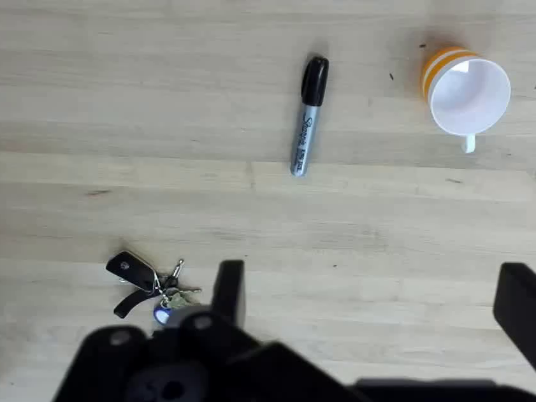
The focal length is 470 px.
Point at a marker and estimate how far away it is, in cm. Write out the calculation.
Pixel: (314, 80)
Opposite edges: (300, 176), (318, 56)
Apparent span = sqrt((318 - 300)^2 + (176 - 56)^2) = 121 px
Actual span ≈ 14.0 cm
Distance from the camera = focal length * actual span / apparent span = 470 * 14.0 / 121 = 54.4 cm
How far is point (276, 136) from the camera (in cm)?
56.3
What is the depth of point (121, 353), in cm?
10.1
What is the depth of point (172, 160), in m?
0.589
